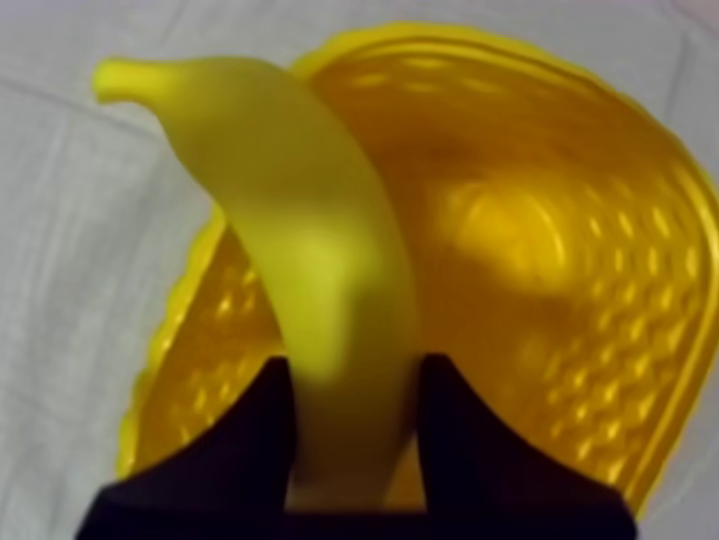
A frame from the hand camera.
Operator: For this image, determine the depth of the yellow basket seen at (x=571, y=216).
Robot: Around 0.250 metres.
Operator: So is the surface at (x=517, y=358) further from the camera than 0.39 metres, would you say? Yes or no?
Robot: No
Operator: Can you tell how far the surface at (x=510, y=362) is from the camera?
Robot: It's 0.265 metres away.
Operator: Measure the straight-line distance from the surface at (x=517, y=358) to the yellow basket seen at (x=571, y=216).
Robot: About 0.074 metres.
